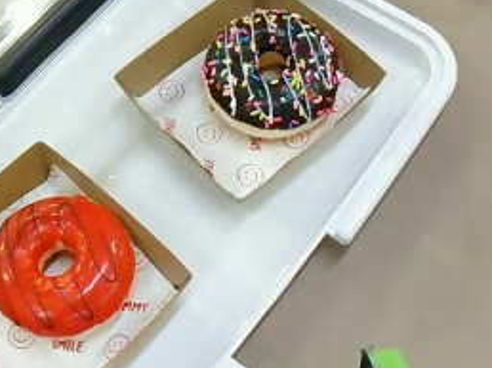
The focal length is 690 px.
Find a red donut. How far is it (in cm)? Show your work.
Pixel: (67, 302)
Edges: (61, 197), (61, 336)
Span in the image = 336 - 197 = 139 px
True span ≈ 8.7 cm
Distance from the camera = focal length * true span / span in the image = 690 * 8.7 / 139 = 43.2 cm
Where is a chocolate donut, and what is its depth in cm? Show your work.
Pixel: (288, 100)
Edges: (205, 72), (338, 72)
Span in the image = 338 - 205 = 133 px
True span ≈ 9.0 cm
Distance from the camera = focal length * true span / span in the image = 690 * 9.0 / 133 = 46.7 cm
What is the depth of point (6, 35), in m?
0.306
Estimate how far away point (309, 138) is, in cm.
45.2
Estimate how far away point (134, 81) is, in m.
0.485
